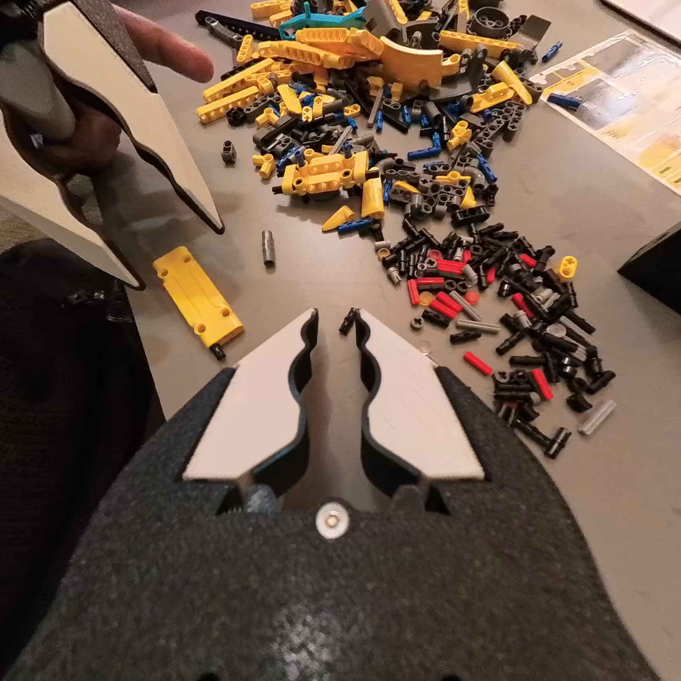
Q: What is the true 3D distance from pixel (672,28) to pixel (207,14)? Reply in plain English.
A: A string stretched from pixel (672,28) to pixel (207,14) would measure 42.2 centimetres.
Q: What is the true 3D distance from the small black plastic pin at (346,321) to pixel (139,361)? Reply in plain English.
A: A string stretched from the small black plastic pin at (346,321) to pixel (139,361) would measure 19.0 centimetres.
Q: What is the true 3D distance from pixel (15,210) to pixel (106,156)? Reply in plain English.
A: A string stretched from pixel (15,210) to pixel (106,156) would measure 11.1 centimetres.
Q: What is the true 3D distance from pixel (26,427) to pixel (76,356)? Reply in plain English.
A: A string stretched from pixel (26,427) to pixel (76,356) would measure 5.6 centimetres.
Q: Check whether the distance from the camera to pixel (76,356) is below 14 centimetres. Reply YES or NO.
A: NO
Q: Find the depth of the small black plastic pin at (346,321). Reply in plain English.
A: The small black plastic pin at (346,321) has a depth from the camera of 16.4 centimetres.
